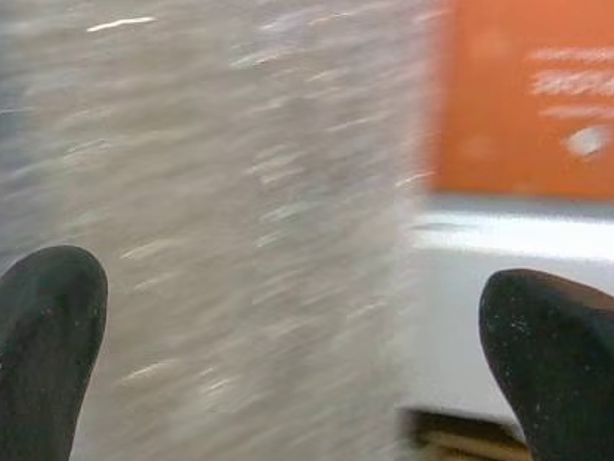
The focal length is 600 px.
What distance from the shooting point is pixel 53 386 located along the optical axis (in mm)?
75

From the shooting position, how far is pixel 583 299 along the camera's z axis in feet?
0.27

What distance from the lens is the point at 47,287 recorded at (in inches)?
3.04

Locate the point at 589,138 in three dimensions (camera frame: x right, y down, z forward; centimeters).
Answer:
(20.2, -6.6, 45.0)

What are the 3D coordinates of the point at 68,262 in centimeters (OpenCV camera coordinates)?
(-3.6, 0.5, 8.8)

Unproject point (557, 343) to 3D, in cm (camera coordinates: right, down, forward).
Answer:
(3.3, 1.5, 8.2)

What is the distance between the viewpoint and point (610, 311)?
79 millimetres

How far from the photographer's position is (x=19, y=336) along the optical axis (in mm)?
66

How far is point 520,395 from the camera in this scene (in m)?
0.09

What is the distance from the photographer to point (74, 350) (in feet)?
0.28

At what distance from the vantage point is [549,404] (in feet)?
0.28

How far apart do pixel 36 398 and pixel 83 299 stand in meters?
0.02

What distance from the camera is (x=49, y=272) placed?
82mm
